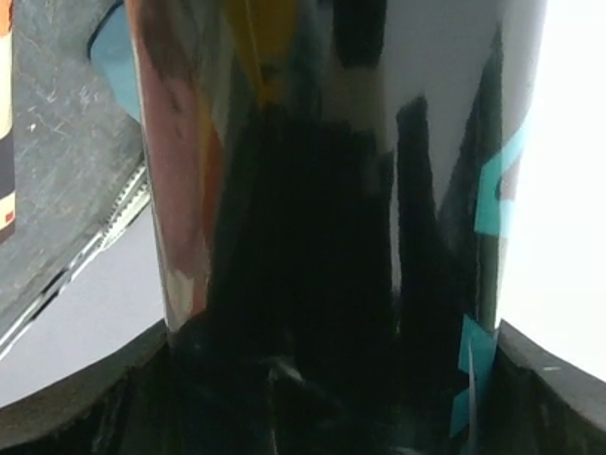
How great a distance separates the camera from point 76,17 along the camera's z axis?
353 mm

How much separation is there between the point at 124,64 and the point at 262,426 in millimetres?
339

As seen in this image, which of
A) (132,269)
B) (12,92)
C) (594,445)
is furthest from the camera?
(132,269)

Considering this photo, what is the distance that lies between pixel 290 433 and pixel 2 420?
4.1 centimetres

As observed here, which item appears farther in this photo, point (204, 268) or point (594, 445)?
point (204, 268)

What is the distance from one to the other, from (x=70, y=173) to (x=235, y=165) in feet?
1.667

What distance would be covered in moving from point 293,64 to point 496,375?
7.0 cm

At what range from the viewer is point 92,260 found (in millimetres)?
912

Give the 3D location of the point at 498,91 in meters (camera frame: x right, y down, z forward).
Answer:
(0.027, -0.019, 0.079)

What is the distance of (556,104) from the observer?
24.79 inches

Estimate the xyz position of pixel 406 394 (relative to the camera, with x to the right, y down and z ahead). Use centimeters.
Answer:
(1.6, 2.6, 9.0)

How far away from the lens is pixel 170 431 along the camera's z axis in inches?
4.58

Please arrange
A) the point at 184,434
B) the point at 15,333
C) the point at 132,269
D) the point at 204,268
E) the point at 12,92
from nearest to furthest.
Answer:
the point at 204,268, the point at 184,434, the point at 12,92, the point at 15,333, the point at 132,269

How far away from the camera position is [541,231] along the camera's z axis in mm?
798

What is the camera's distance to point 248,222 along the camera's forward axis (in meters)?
0.082

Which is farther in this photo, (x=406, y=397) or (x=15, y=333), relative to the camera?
(x=15, y=333)

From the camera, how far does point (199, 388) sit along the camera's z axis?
10.0 centimetres

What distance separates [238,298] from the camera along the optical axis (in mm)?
87

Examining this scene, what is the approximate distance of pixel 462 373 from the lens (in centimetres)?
9.4

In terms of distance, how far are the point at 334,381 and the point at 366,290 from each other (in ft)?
0.051

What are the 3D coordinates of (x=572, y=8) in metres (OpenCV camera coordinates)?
(0.255, -0.207, 0.537)

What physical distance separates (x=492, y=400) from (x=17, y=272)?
594 millimetres
